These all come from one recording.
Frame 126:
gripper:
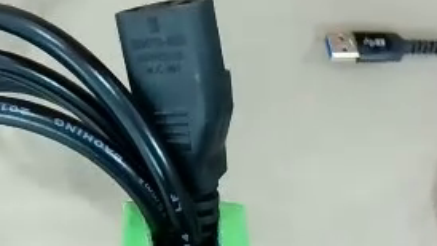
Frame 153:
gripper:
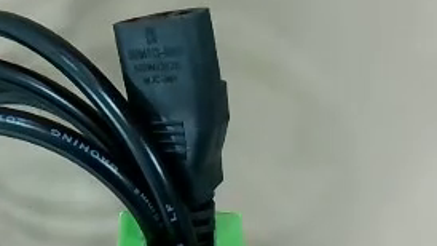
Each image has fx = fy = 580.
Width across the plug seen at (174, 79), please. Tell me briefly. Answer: The real width of the plug seen at (174, 79) is roughly 1.8 centimetres.
